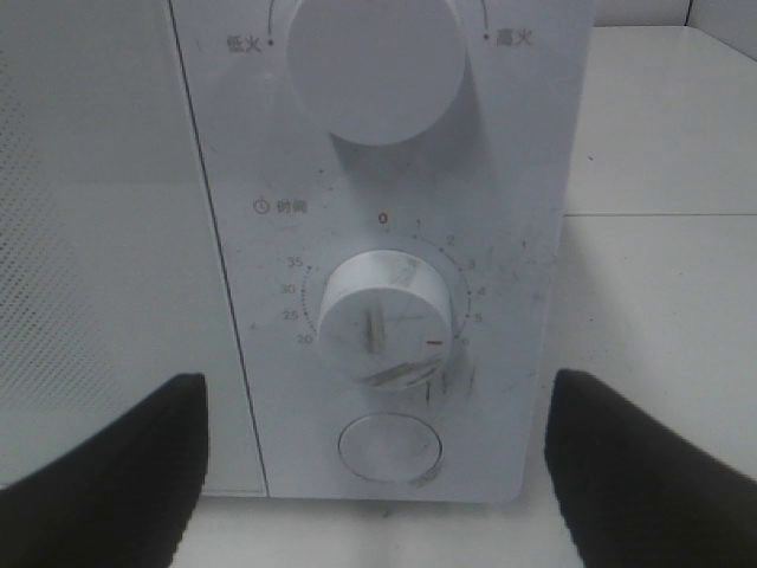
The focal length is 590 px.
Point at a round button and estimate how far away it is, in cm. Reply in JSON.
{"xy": [376, 65], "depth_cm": 12.0}
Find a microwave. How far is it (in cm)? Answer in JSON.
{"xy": [292, 201], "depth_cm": 15.6}
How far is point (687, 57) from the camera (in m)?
0.820
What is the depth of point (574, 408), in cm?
10.7
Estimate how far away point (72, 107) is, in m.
0.147
